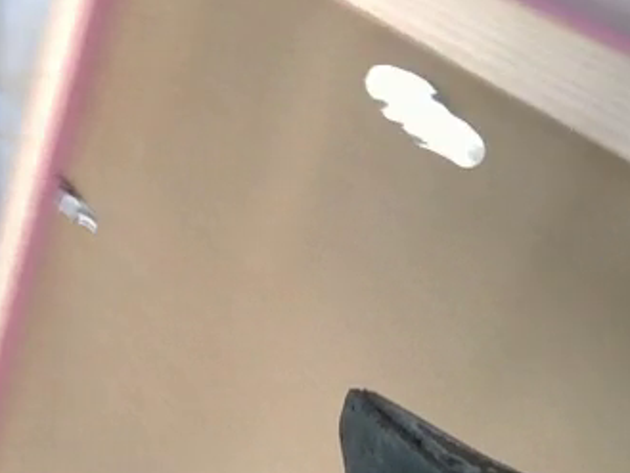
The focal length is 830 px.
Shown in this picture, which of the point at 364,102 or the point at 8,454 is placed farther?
the point at 8,454

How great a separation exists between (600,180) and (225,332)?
11.2 cm

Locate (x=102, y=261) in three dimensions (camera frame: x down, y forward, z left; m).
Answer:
(0.008, 0.276, 0.073)

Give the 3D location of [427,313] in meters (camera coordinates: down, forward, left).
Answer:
(0.019, 0.208, -0.026)

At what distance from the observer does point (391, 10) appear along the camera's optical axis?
0.659 feet

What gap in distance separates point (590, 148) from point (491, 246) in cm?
2.9

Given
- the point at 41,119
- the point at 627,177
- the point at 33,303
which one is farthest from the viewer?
the point at 33,303

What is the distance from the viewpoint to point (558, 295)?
190mm

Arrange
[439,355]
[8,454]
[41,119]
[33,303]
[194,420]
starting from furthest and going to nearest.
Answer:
[8,454]
[33,303]
[41,119]
[194,420]
[439,355]

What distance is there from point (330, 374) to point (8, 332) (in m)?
0.155

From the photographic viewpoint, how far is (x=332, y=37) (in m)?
0.211

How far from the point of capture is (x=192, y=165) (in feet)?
0.802

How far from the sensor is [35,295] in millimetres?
301

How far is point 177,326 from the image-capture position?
0.259 meters

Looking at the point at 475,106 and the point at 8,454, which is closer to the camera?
the point at 475,106

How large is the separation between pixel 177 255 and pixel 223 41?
6.6cm

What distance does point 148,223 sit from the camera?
0.259 metres

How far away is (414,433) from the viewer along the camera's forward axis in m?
0.123

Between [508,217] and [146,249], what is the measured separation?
0.117 metres

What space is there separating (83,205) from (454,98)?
13.6 centimetres

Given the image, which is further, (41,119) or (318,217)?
(41,119)

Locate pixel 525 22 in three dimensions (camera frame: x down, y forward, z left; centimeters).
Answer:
(-4.3, 18.5, -4.1)

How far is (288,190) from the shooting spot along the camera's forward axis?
8.90 inches
